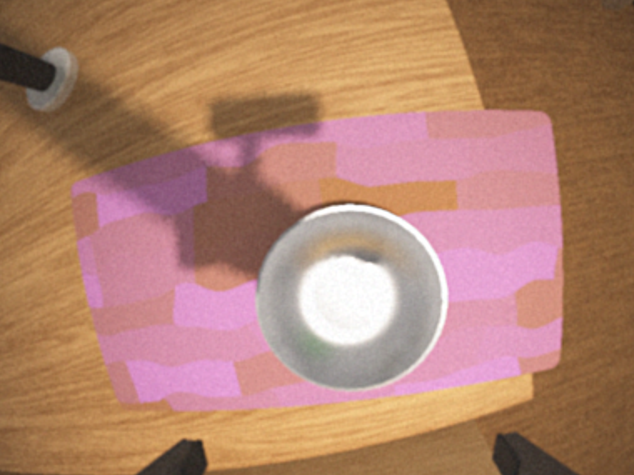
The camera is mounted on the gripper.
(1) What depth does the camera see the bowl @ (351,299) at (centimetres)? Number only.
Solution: 37.8
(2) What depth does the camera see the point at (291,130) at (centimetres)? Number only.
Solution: 37.6
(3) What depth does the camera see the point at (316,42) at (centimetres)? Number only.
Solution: 36.7
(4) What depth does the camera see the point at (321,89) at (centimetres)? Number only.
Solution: 37.1
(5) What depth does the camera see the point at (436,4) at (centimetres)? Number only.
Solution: 35.1
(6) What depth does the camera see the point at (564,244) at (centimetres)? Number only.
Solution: 96.7
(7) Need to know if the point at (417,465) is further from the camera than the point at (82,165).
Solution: yes
